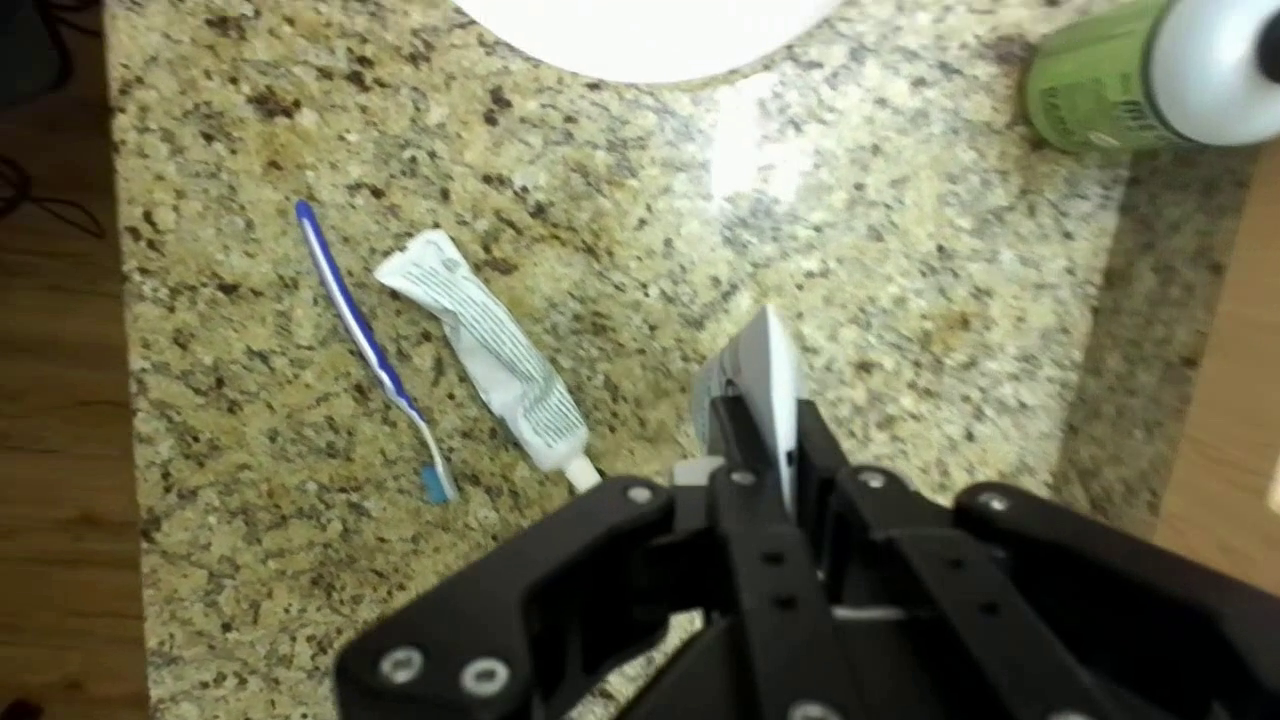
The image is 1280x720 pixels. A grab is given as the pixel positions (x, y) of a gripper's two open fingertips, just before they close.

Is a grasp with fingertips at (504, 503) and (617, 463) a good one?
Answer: No

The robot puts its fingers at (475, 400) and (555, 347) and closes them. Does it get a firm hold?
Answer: Yes

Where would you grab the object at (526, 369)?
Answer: [[455, 385], [552, 328]]

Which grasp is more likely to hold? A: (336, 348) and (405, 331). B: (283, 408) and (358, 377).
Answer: A

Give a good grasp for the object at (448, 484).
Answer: [[356, 365], [403, 345]]

